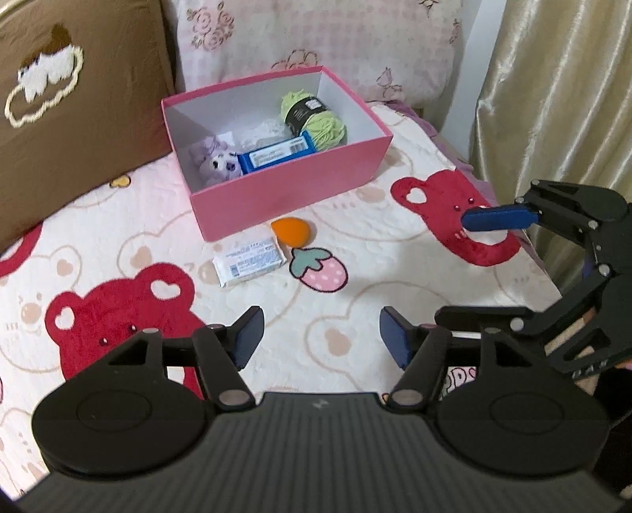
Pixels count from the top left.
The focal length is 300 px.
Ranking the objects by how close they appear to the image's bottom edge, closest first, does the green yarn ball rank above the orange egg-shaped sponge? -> No.
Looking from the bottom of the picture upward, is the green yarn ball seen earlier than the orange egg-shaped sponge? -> No.
